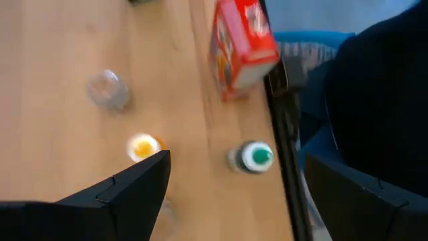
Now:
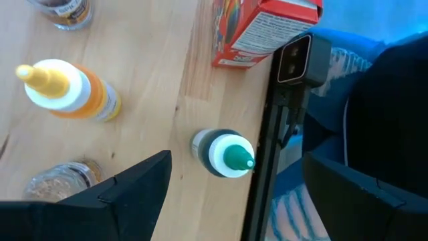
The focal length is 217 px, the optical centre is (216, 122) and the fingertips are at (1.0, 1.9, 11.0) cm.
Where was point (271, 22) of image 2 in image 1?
[252, 69]
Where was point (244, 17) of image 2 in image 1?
[234, 69]
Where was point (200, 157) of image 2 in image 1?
[238, 165]
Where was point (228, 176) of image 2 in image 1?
[261, 170]
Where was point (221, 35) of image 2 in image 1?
[221, 81]
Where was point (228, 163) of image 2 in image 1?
[257, 161]
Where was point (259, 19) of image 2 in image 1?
[244, 70]
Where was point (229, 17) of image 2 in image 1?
[224, 70]
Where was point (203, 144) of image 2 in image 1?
[236, 156]
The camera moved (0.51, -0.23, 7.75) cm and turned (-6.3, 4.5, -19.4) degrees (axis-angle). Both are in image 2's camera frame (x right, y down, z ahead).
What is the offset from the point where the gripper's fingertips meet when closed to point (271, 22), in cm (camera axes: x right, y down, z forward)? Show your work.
In image 1: (252, 69)
Lens distortion: small
Without the rotation = (252, 69) rotated by (6.3, -4.5, 19.4) degrees = (256, 57)
Shift in y = 57 - 22 = 35 px
Pixels from centre = 57 - 122 = -65 px
Depth = (focal length * move down - pixels from centre * move ahead) / shift = (217 * (-0.23) - (-65) * 7.75) / 35 = (-49.91 - (-503.75)) / 35 = 453.84 / 35 = 13.0 cm
Right of the camera = (x - centre x) * depth / focal length = (271 - 216) * 13.0 / 217 = 3.3 cm
Down from the camera = (y - centre y) * depth / focal length = (22 - 122) * 13.0 / 217 = -6.0 cm
Offset = (right, down, depth) - fingertips = (3.3, -6.0, 13.0) - (1.0, 1.9, 11.0) = (2.3, -7.9, 2.0) cm
Is that point where the fingertips would close? no
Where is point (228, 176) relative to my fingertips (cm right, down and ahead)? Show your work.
In image 1: (261, 170)
Lens distortion: small
Without the rotation = (261, 170) rotated by (6.3, -4.5, 19.4) degrees = (229, 154)
Shift in y = 154 - 176 = -22 px
Pixels from centre = 154 - 122 = 32 px
Depth = (focal length * move down - pixels from centre * move ahead) / shift = (217 * (-0.23) - 32 * 7.75) / (-22) = (-49.91 - 248) / (-22) = -297.91 / (-22) = 13.5 cm
Right of the camera = (x - centre x) * depth / focal length = (228 - 216) * 13.5 / 217 = 0.7 cm
Down from the camera = (y - centre y) * depth / focal length = (176 - 122) * 13.5 / 217 = 3.4 cm
Offset = (right, down, depth) - fingertips = (0.7, 3.4, 13.5) - (1.0, 1.9, 11.0) = (-0.3, 1.5, 2.5) cm
Is that point where the fingertips would close? no
